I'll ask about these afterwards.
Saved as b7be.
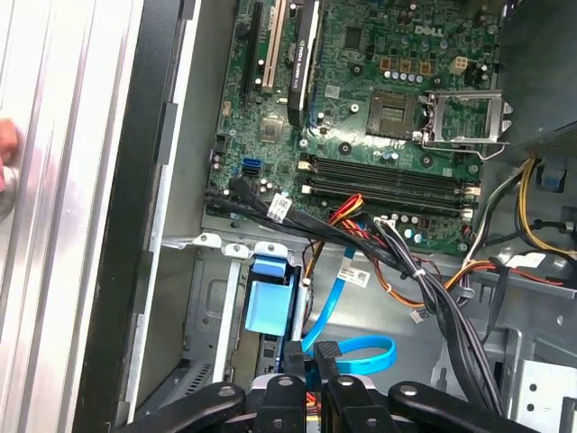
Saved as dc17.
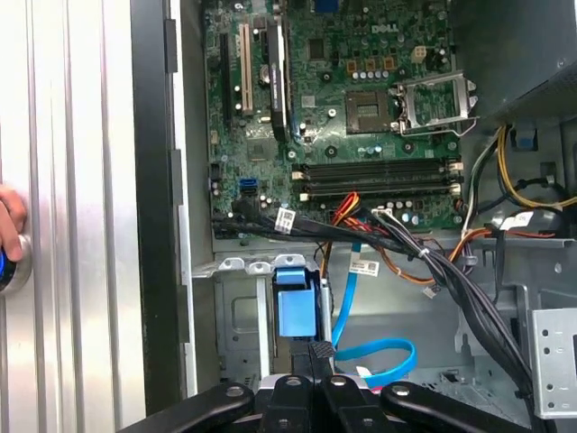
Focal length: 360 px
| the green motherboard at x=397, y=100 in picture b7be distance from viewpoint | 0.329 m |
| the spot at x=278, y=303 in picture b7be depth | 0.188 m |
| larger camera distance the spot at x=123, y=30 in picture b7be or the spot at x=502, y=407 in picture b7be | the spot at x=123, y=30 in picture b7be |
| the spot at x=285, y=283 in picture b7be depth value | 0.197 m |
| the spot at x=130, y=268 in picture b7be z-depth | 0.175 m |
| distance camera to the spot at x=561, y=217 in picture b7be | 0.331 m |
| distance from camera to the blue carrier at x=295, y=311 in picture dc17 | 0.208 m |
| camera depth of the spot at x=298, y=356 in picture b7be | 0.148 m |
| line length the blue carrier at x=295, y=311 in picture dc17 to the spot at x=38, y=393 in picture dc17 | 0.337 m |
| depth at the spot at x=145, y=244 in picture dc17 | 0.194 m |
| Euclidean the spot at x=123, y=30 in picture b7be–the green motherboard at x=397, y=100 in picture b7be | 0.283 m |
